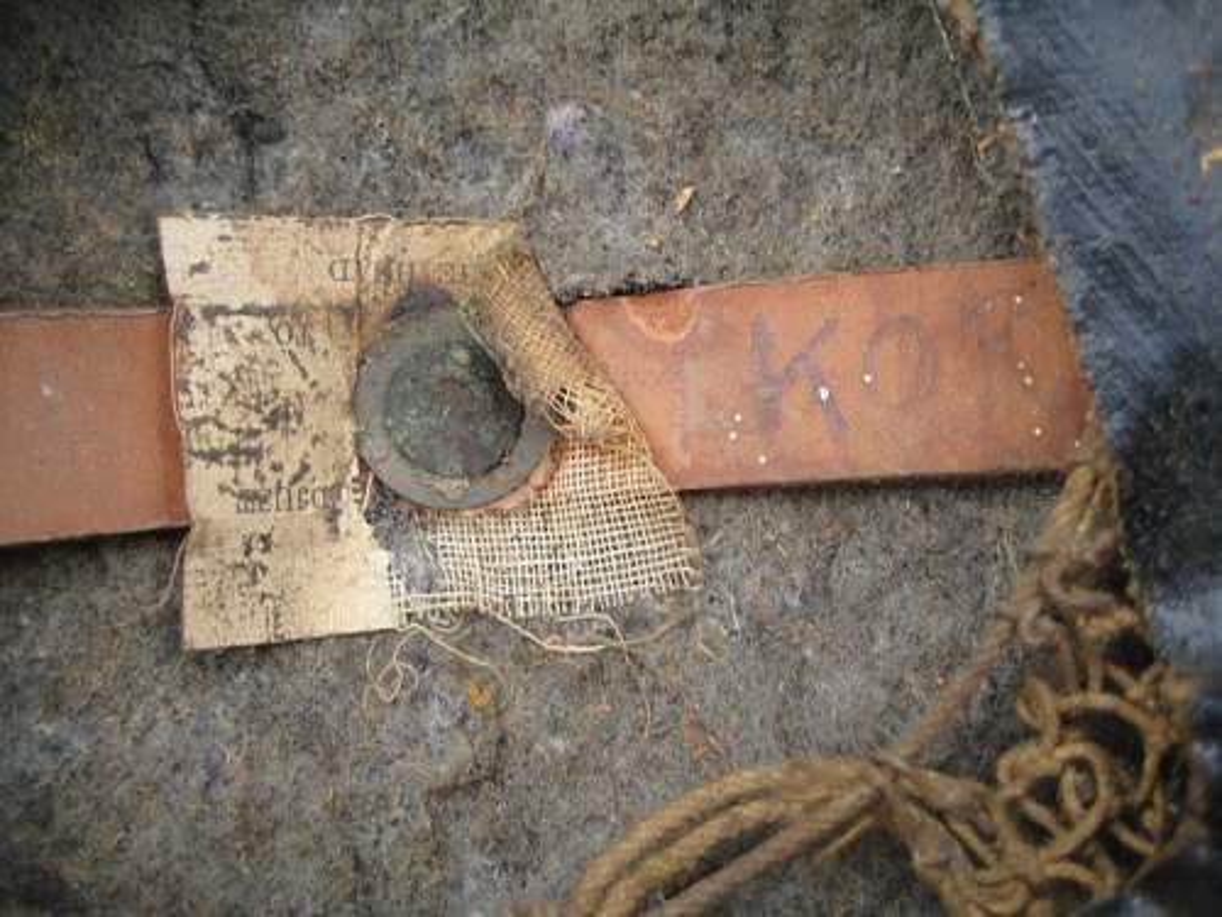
What's the camera depth reading for the spot at column 211, row 6?
228 mm
How far away does the spot at column 177, row 67 sit from the point where this was shot?
228 mm
What depth would a depth sensor at the camera report for the metal grommet at column 441, row 412?
232 mm
Quick check: how far is the spot at column 900, row 600 from the burlap mesh patch at column 585, row 490?
40 mm
